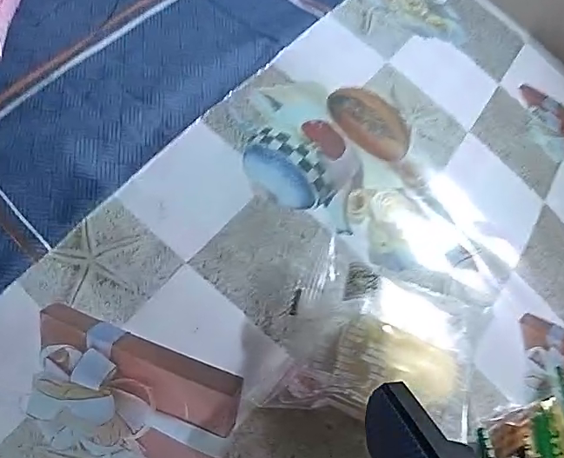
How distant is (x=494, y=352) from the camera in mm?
258

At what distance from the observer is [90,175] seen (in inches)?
9.56

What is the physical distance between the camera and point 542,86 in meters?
0.356

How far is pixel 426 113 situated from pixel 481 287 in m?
0.108

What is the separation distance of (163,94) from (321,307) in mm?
141

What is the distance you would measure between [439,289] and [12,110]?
0.239 meters

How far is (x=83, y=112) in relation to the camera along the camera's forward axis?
0.840ft

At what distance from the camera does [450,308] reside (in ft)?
0.854

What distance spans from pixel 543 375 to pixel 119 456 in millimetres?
220

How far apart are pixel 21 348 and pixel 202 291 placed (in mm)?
84

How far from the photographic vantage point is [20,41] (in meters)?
0.267

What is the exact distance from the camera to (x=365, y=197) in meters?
0.275

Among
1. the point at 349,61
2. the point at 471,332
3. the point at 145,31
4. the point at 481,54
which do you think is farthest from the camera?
the point at 481,54

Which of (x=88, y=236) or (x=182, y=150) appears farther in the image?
(x=182, y=150)

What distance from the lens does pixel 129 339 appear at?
0.711 ft

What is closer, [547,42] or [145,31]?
[145,31]

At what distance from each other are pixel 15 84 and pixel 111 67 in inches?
2.13

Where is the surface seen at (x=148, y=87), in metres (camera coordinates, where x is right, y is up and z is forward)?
(-0.069, 0.076, 0.272)

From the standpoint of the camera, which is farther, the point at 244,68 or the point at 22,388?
the point at 244,68

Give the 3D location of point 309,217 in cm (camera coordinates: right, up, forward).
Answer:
(1.4, 0.5, 26.2)

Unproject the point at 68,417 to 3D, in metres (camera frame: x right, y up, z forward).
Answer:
(-0.085, -0.078, 0.196)

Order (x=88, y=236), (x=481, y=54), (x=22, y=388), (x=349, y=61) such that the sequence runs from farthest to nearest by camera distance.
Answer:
(x=481, y=54), (x=349, y=61), (x=88, y=236), (x=22, y=388)

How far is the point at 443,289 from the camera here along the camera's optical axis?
0.265 metres
